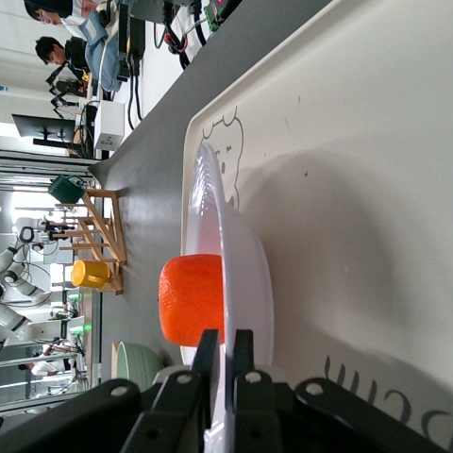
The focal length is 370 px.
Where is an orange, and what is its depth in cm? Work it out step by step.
Location: (190, 288)
Endpoints: (191, 255), (191, 345)
Apparent size = 345 - 255 = 90 px
Actual size ≈ 5.8 cm
Distance from the camera = focal length * actual size / apparent size = 370 * 5.8 / 90 = 23.8 cm
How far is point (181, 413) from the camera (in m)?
0.095
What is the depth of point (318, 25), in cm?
19.6
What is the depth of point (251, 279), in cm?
17.0
